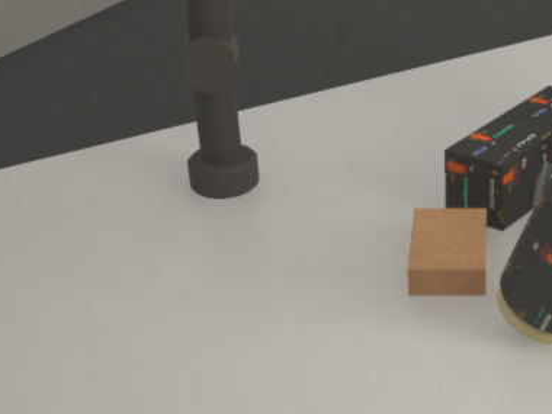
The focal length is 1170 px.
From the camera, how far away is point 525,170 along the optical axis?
1154mm

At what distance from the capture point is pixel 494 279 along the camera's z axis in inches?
42.30

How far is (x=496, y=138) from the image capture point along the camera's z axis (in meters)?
1.18

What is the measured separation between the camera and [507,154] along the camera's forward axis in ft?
3.74

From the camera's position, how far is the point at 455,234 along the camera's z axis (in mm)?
1099

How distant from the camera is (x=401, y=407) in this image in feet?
3.01

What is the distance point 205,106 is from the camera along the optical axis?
4.056 feet

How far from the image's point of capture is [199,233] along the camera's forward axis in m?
1.21
